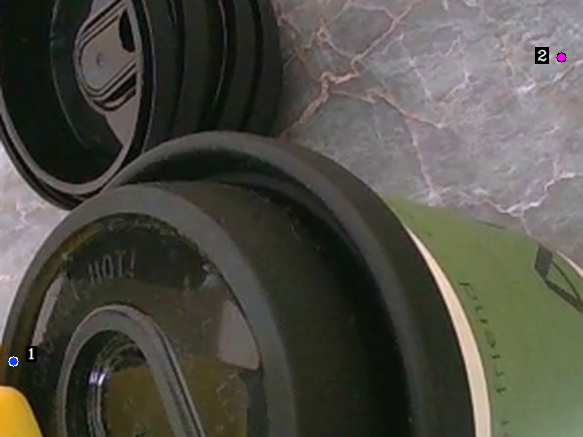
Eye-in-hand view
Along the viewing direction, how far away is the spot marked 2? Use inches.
7.8 inches.
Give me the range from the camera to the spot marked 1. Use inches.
5.4 inches.
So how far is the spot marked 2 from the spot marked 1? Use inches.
5.8 inches.
